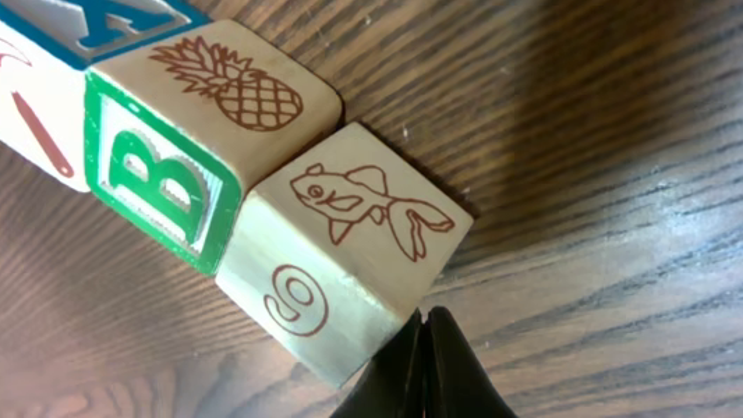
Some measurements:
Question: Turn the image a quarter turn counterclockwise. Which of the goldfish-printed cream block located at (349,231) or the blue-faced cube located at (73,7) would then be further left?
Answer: the blue-faced cube

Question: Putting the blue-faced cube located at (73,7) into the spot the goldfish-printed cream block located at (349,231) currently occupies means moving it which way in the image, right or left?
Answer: right

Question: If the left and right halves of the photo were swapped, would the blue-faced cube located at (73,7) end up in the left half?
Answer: no

